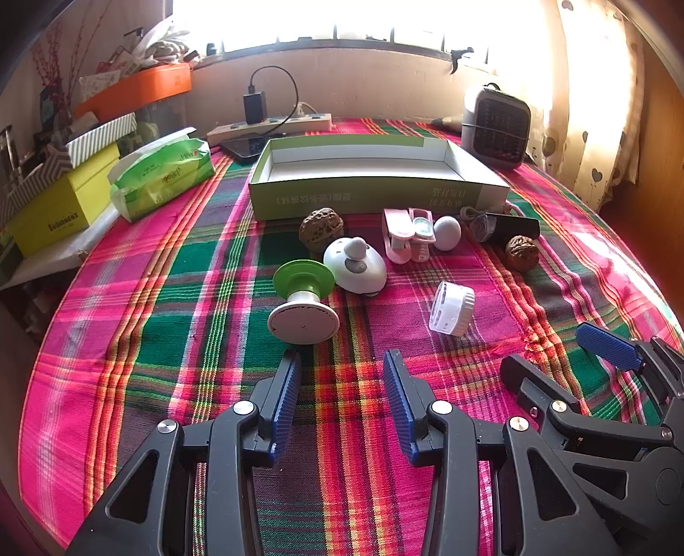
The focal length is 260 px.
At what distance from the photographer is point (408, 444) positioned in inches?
2.71

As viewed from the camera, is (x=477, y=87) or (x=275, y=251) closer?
(x=275, y=251)

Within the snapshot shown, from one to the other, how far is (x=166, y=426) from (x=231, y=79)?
0.70 meters

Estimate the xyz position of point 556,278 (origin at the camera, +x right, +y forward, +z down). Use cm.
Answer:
(18.4, 17.1, -1.1)

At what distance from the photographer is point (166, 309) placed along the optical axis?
0.15 meters

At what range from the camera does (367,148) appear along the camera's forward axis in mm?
305

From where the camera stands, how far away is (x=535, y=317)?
144mm

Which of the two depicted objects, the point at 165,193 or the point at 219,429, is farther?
the point at 165,193

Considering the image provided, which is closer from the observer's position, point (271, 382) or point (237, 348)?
point (271, 382)

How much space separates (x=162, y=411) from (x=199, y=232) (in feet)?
0.52

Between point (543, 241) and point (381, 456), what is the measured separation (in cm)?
25.1

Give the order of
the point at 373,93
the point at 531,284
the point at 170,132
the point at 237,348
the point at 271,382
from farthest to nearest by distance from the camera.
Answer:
the point at 373,93 → the point at 170,132 → the point at 531,284 → the point at 237,348 → the point at 271,382

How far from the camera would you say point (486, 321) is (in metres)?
0.14

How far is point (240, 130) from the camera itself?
1.368ft

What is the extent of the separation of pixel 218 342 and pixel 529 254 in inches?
8.63

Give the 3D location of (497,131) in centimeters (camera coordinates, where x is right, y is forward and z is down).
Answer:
(23.9, 29.6, -24.5)

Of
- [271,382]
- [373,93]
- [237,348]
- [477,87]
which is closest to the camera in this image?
[271,382]

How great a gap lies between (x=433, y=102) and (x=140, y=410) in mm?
791

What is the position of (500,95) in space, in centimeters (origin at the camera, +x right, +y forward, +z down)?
(24.1, 26.0, -29.7)

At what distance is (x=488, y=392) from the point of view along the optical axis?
0.371ft

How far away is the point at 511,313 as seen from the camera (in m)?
0.15

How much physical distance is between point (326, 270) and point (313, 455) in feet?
0.29

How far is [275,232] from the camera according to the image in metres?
0.20
